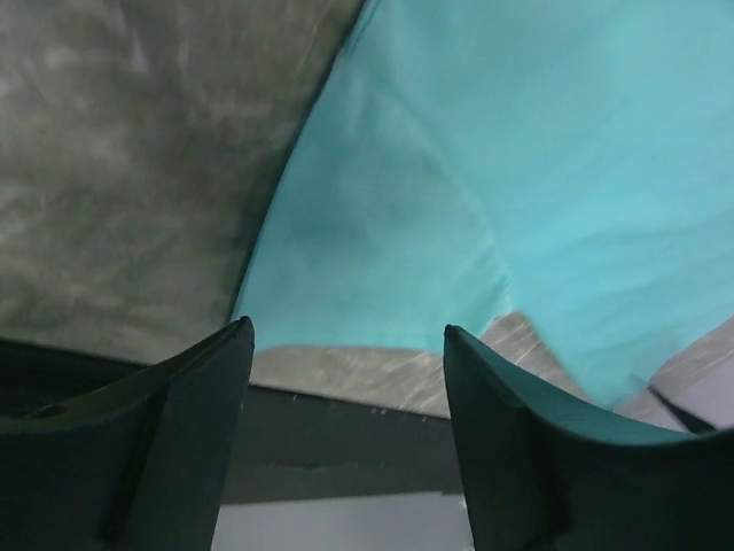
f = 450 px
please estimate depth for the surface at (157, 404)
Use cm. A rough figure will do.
8 cm

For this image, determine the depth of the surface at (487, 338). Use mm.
314 mm

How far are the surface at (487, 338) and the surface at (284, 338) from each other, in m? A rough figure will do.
0.15 m

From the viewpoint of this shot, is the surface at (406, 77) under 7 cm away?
No

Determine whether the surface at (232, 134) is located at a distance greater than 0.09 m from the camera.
Yes

